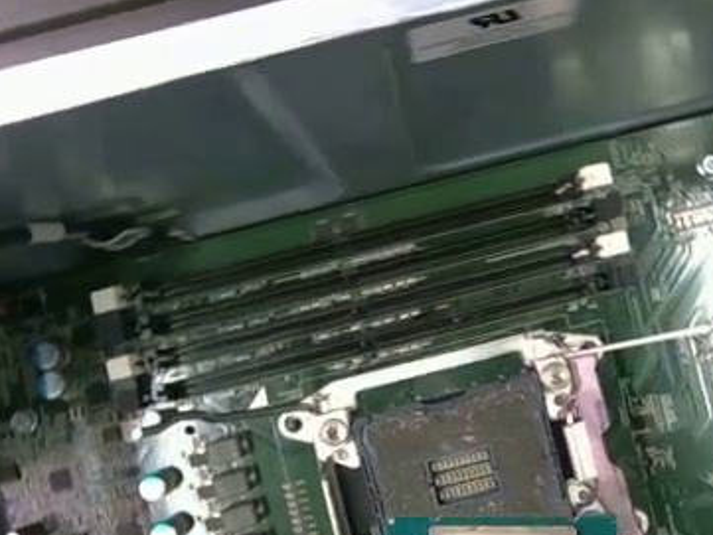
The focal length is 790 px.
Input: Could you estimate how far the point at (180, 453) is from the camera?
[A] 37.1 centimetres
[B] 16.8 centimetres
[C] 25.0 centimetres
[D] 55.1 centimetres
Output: C
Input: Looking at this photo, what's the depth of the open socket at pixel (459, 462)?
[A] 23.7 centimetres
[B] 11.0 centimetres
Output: A
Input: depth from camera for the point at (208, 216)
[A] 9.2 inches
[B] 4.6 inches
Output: A
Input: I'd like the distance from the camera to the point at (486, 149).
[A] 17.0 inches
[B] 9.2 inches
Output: B
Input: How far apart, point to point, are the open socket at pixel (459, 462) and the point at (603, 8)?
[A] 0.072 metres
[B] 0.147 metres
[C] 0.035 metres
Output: B
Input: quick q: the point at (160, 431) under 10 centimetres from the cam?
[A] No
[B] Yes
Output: A
